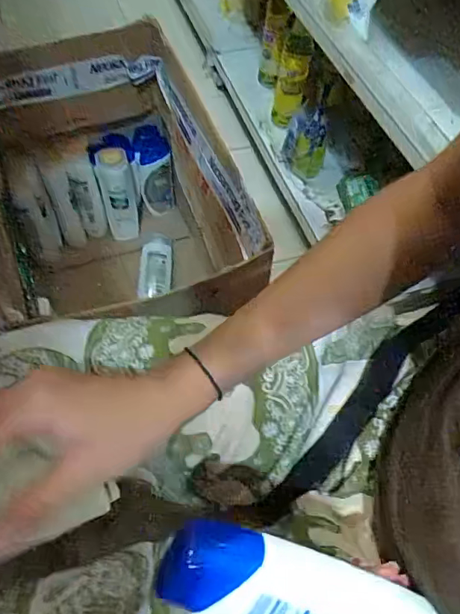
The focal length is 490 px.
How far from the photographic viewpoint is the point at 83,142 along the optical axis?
821 millimetres

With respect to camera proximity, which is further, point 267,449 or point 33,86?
point 33,86

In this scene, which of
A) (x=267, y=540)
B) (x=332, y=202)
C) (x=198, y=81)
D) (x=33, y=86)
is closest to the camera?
(x=267, y=540)

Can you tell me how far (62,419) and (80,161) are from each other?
0.60 meters

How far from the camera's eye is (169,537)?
1.387ft

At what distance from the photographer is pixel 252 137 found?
4.055 ft

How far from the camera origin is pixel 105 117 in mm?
796

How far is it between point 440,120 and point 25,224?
28.01 inches

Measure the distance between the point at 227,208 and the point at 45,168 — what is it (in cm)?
34.8

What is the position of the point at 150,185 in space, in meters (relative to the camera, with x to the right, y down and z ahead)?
(-0.147, -0.224, 0.905)

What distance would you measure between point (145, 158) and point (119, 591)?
0.71 meters

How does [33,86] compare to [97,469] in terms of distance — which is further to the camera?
[33,86]

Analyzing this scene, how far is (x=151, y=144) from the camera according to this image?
87.1 centimetres

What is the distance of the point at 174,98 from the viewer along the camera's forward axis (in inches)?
26.97

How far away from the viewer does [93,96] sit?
75.3 centimetres

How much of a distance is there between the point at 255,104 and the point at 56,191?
913mm

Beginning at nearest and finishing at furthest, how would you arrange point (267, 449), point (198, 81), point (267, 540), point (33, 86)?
1. point (267, 540)
2. point (267, 449)
3. point (33, 86)
4. point (198, 81)

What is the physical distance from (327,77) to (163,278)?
26.63 inches

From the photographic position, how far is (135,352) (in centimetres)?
39.3

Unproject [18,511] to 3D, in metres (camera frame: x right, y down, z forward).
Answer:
(-0.109, 0.105, 0.252)

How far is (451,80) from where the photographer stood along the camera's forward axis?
0.84m

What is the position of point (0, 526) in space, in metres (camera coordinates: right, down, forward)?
(-0.116, 0.111, 0.248)

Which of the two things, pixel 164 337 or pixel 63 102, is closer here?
pixel 164 337
